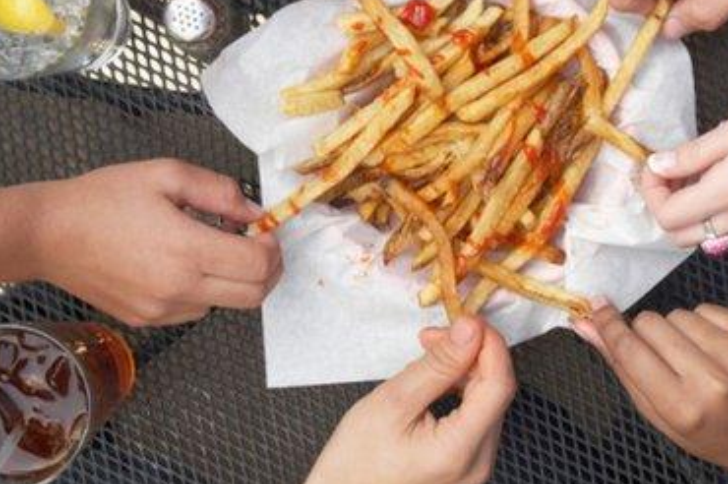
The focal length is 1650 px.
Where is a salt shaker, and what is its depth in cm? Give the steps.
Location: (201, 22)
Edge pixels: (164, 6), (233, 38)
Apparent size = sqrt((233 - 164)^2 + (38 - 6)^2) = 76 px
Real size: about 4.5 cm
Depth = focal length * real size / apparent size = 1650 * 4.5 / 76 = 97.7 cm
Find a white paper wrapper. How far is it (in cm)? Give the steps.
Location: (345, 250)
Edge pixels: (266, 302), (640, 18)
Apparent size = sqrt((640 - 266)^2 + (302 - 18)^2) = 470 px
Real size: about 27.7 cm
Depth = focal length * real size / apparent size = 1650 * 27.7 / 470 = 97.2 cm
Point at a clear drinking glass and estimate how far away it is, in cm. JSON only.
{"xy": [8, 2], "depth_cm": 94.2}
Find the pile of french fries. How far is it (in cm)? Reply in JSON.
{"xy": [467, 136], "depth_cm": 97.3}
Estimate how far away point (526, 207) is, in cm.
96.1
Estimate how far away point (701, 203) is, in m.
0.92
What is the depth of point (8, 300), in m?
1.00
